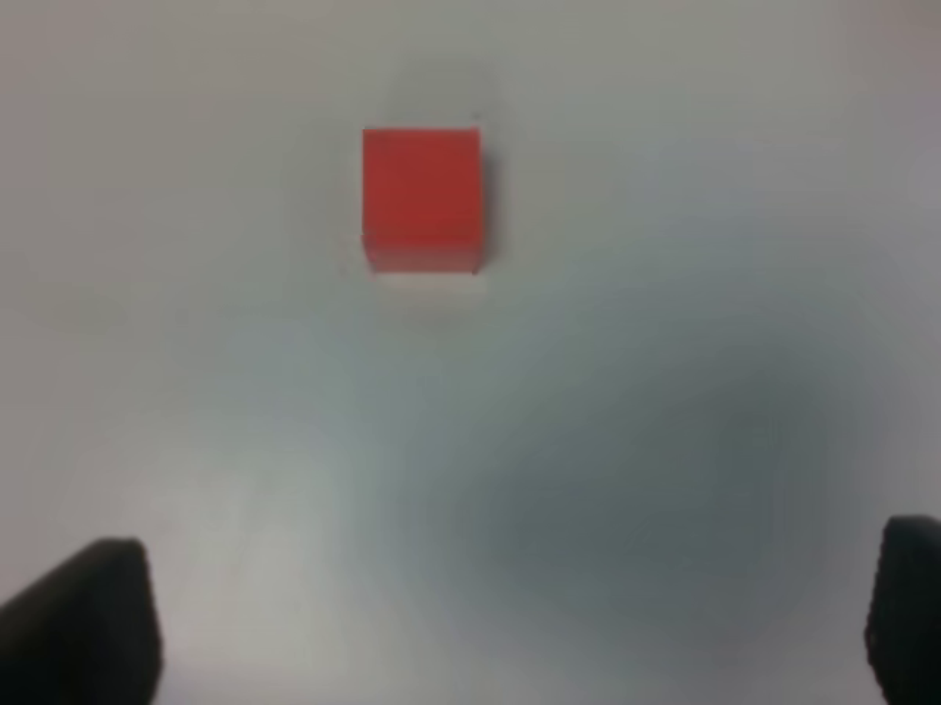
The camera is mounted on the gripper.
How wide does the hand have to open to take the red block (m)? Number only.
0.037
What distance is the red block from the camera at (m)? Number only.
0.270
